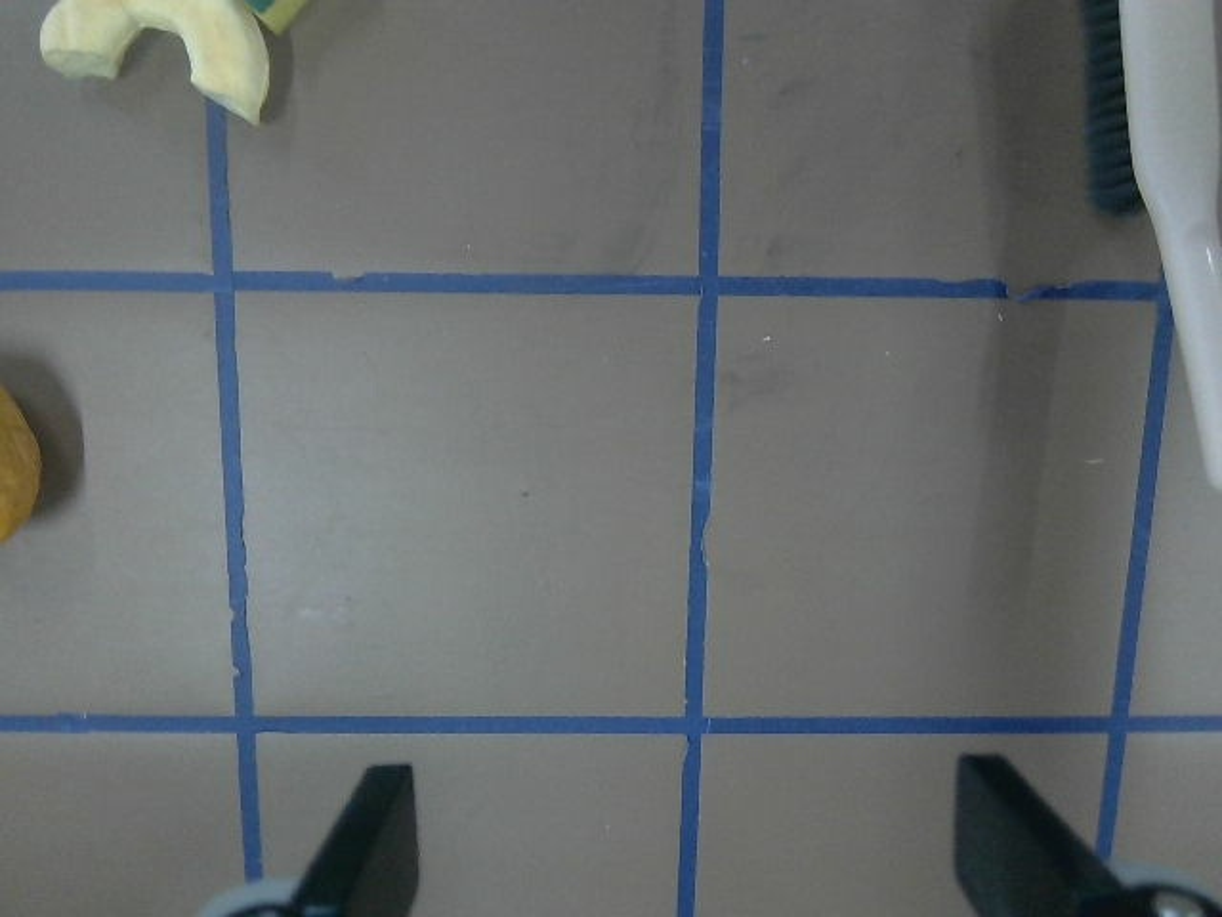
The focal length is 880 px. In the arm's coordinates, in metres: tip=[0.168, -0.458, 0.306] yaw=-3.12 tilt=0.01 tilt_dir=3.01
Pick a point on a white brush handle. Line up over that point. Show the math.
White brush handle: at (1165, 33)
Spot straight below the gripper: (633, 513)
Offset right in the image ≈ 0.236 m
Offset up in the image ≈ 0.221 m
Image right, in the arm's axes = (cos(yaw), sin(yaw)) = (cos(-3.12), sin(-3.12)) = (-1.000, -0.022)
Image up, in the arm's axes = (-sin(yaw), cos(yaw)) = (0.022, -1.000)
Move = offset right · image right + offset up · image up = 0.236 · (-1.000, -0.022) + 0.221 · (0.022, -1.000) = (-0.231, -0.226) m
Goal = tip + move = (0.168, -0.458) + (-0.231, -0.226) = (-0.063, -0.684) m
Distance to move = √((-0.231)² + (-0.226)²) = 0.323 m
Lined up to begin with (within 0.02 m)? 0.323 ≥ 0.02, so no
